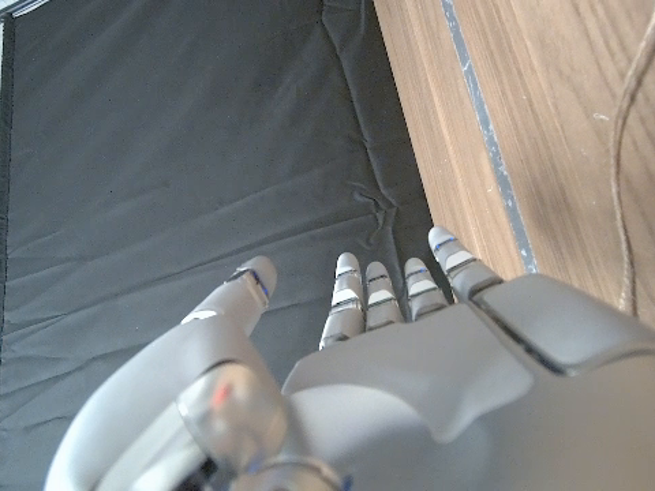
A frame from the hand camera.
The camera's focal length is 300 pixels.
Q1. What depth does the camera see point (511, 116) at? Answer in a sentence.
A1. Point (511, 116) sits about 21 centimeters away.

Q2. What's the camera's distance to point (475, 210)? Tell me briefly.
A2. 31 centimeters from the camera.

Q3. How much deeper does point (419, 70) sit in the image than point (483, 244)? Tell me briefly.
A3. Around 9 centimeters, I think.

